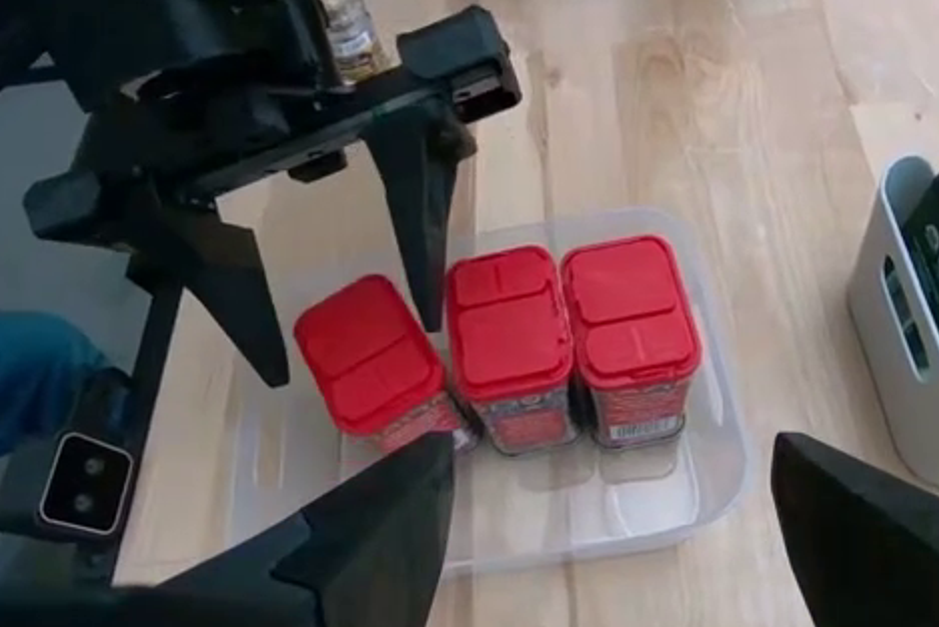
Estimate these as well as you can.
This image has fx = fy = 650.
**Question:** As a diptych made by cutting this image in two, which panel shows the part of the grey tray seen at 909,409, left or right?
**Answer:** right

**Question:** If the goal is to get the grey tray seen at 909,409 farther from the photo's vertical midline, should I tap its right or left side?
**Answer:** left

